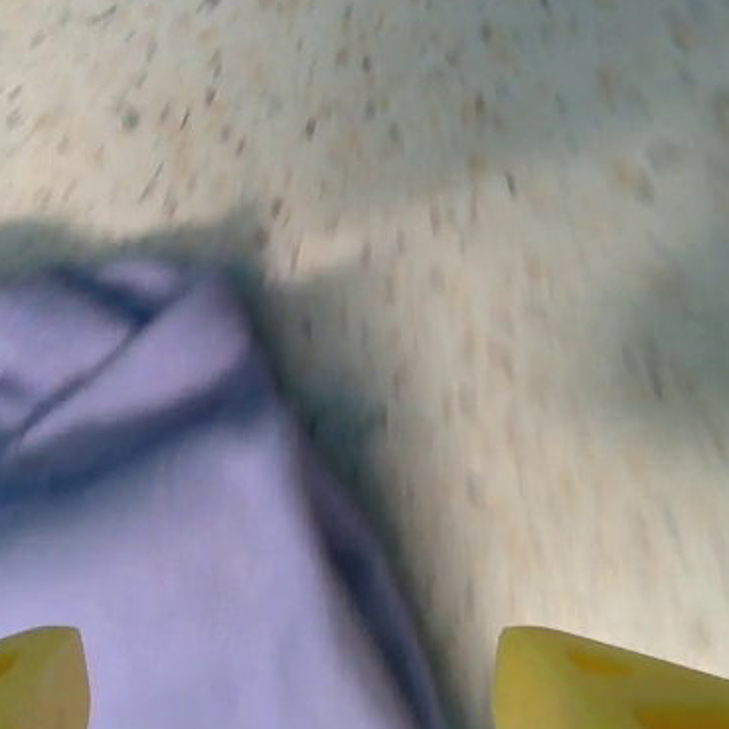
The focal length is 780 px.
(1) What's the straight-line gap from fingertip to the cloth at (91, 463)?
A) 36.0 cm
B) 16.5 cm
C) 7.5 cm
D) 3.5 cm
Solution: C
